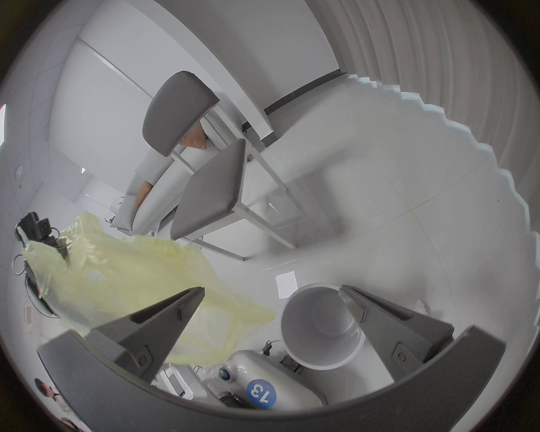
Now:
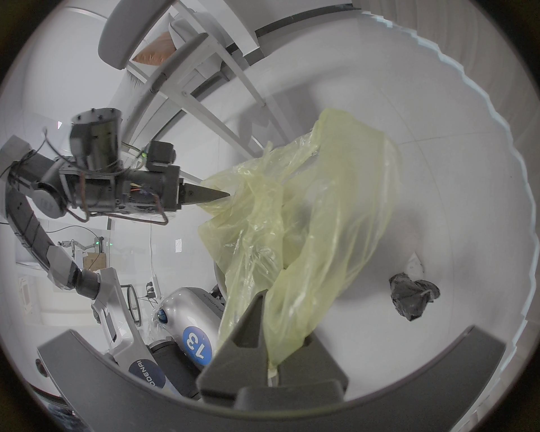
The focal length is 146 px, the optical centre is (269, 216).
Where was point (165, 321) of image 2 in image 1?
[227, 377]
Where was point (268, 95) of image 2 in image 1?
[289, 180]
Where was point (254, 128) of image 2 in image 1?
[281, 211]
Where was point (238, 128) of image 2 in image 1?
[265, 209]
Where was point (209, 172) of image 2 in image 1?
[244, 247]
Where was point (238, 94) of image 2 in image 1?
[260, 175]
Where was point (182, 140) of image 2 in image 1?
hidden
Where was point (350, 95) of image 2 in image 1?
[355, 178]
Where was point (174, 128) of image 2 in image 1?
hidden
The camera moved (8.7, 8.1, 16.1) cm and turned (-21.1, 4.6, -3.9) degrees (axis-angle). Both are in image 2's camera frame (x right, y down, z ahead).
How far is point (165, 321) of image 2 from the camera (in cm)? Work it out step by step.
Same point in image 1: (227, 377)
Lens distortion: too large to triangulate
Estimated depth ≈ 28.8 cm
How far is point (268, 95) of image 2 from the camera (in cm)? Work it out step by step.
Same point in image 1: (289, 180)
Lens distortion: too large to triangulate
Estimated depth ≈ 62.4 cm
